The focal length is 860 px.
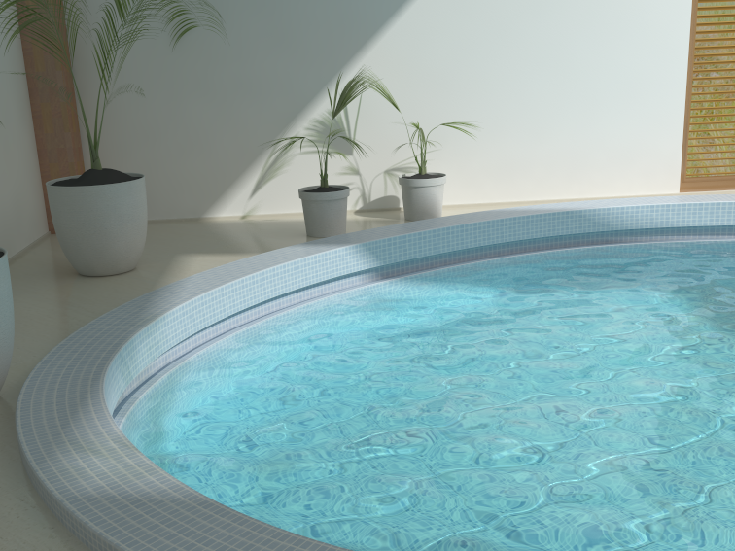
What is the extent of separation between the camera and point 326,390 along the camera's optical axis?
4.43 metres

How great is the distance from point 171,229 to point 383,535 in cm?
492

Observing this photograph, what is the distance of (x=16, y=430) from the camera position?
11.3 ft

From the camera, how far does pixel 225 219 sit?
7854 millimetres

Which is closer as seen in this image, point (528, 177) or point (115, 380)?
point (115, 380)

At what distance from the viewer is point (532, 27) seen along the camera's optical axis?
7635 mm

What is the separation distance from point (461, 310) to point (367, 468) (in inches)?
90.5

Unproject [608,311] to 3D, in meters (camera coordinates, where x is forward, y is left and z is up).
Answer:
(5.57, -1.54, -0.23)

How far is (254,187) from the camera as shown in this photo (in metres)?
7.81

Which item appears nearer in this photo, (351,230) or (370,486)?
(370,486)

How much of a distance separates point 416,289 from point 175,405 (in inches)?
95.7

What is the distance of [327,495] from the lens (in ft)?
11.0

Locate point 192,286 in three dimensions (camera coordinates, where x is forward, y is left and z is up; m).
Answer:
(5.25, 1.07, -0.07)

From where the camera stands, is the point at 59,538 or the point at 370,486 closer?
the point at 59,538

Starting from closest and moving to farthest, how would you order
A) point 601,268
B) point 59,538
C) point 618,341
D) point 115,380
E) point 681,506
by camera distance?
point 59,538 < point 681,506 < point 115,380 < point 618,341 < point 601,268

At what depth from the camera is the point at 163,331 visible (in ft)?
15.4

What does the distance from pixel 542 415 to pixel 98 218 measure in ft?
10.7

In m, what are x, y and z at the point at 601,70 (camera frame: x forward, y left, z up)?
(7.77, -2.07, 1.82)

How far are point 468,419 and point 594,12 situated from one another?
16.1ft

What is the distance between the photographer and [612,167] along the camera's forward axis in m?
7.99

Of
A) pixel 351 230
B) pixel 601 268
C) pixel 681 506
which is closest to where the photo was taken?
pixel 681 506

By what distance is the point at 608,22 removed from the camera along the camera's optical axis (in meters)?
7.67

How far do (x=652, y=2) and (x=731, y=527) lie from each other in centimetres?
578
